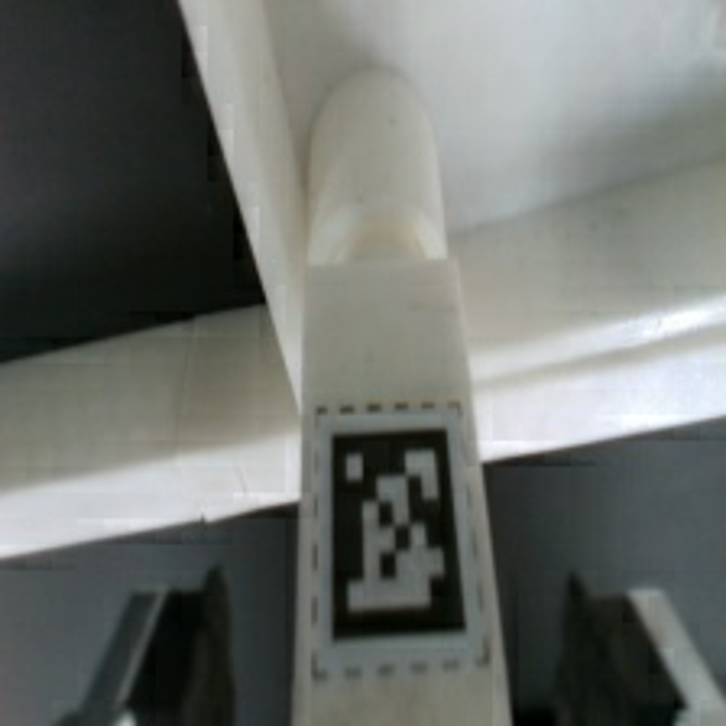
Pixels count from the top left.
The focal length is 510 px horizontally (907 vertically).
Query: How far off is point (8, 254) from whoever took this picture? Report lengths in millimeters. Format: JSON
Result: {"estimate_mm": 148}
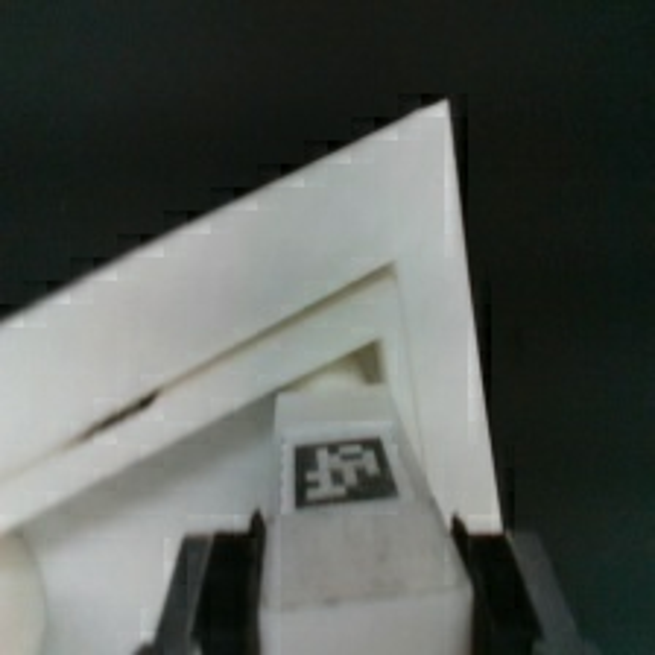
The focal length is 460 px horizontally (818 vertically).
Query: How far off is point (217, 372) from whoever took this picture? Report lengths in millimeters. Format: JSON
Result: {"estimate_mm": 133}
